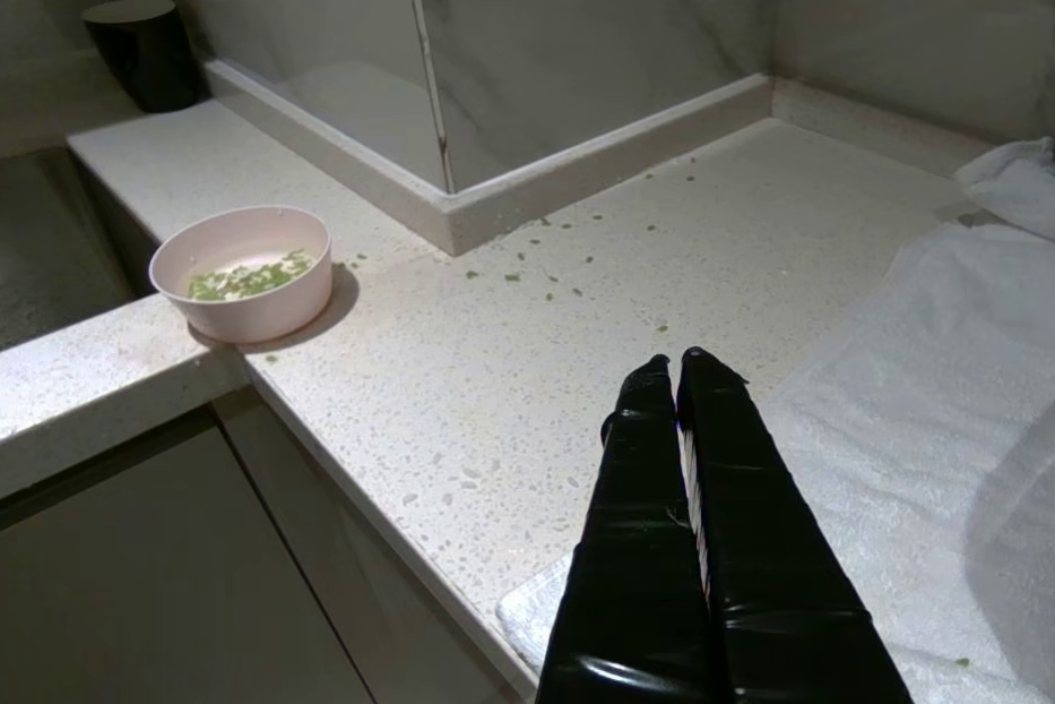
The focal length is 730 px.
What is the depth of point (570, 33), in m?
0.58
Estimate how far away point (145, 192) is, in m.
0.68
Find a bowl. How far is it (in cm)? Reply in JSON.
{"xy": [248, 235], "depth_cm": 54.9}
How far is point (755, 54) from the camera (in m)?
0.75
